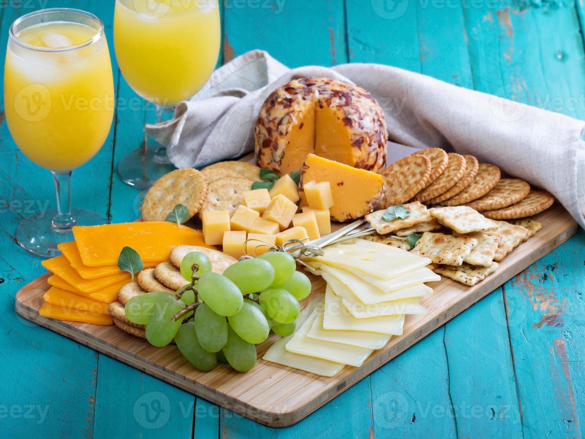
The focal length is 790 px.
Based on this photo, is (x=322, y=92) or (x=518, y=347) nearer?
(x=518, y=347)

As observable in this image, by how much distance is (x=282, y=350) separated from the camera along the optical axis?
183cm

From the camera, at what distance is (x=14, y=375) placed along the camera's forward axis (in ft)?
6.08

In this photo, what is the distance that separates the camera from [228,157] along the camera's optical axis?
8.61ft

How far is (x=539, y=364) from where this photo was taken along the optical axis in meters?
1.88

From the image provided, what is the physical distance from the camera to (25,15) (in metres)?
2.04

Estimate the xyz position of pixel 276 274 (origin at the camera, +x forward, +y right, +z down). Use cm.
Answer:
(181, -4, 13)

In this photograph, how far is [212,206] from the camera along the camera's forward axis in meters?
2.28

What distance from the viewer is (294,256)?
201cm

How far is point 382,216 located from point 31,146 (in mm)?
972

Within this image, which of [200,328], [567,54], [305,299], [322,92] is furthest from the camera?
[567,54]

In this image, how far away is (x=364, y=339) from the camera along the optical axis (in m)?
1.82

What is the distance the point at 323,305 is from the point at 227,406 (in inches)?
14.3

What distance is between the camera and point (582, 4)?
3.30 metres

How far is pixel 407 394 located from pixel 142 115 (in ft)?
4.99

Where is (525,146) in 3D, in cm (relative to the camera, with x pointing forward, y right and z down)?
(236, 70, -22)

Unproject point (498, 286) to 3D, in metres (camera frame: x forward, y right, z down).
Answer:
(2.11, 0.56, 0.18)

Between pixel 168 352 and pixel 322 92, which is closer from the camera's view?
pixel 168 352

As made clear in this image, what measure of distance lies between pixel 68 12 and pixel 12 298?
2.52 feet

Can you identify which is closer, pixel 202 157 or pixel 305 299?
pixel 305 299

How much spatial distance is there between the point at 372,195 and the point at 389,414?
0.71 metres

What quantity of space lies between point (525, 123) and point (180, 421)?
55.8 inches

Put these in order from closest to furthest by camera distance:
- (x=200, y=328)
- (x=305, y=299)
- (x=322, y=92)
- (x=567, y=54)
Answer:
(x=200, y=328) < (x=305, y=299) < (x=322, y=92) < (x=567, y=54)
